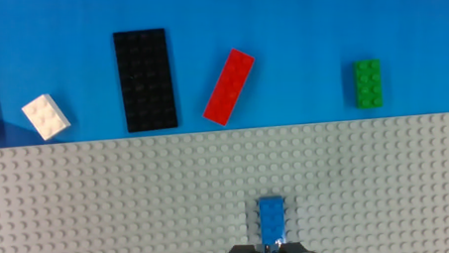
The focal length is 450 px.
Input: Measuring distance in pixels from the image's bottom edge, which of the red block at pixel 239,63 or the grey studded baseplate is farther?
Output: The red block.
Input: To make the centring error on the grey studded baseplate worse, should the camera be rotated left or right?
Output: Right.
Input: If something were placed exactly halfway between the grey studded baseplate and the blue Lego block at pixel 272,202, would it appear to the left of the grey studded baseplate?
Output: No.
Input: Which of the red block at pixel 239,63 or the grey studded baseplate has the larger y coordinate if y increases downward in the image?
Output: The grey studded baseplate.
